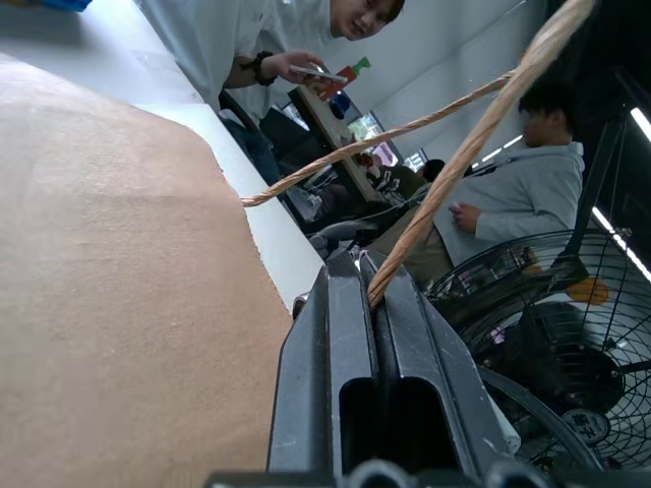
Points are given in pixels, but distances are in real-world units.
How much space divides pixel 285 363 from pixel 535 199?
1.224 m

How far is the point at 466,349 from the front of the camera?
0.069 m

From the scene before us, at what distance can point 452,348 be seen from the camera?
0.068m

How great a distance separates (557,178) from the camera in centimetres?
112.4

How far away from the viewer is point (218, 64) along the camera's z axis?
2.898ft

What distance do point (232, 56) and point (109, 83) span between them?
53.6cm

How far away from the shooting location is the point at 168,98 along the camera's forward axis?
1.711 feet

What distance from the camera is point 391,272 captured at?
0.075 meters

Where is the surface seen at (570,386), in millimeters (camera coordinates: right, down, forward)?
(316, 186, 522)

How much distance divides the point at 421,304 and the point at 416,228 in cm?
1.5

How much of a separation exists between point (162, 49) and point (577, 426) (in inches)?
30.42

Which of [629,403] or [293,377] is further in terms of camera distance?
[629,403]

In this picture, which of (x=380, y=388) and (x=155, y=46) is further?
(x=155, y=46)

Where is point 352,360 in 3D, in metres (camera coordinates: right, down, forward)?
(0.004, 0.018, 0.062)

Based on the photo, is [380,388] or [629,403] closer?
[380,388]

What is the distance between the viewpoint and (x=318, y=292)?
0.248ft

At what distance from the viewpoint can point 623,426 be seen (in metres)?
0.505

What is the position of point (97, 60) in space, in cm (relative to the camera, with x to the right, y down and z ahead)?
(-23.9, -19.2, 41.7)

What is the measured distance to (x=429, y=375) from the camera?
0.061m

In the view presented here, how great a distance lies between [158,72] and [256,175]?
0.203 m
